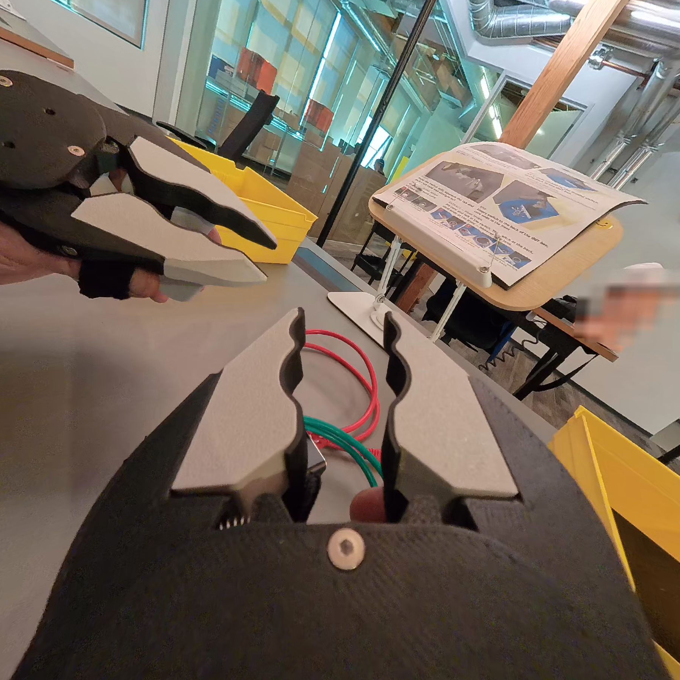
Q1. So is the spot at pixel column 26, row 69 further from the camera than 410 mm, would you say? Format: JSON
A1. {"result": true}

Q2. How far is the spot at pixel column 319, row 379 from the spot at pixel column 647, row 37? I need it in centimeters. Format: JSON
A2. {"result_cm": 333.9}

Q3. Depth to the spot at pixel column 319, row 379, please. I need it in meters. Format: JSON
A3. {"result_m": 0.345}

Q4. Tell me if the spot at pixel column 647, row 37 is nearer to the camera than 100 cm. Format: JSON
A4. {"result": false}

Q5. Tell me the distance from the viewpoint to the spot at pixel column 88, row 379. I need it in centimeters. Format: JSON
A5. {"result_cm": 21.9}

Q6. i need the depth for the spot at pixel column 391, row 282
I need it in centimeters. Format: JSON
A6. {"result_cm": 226.5}

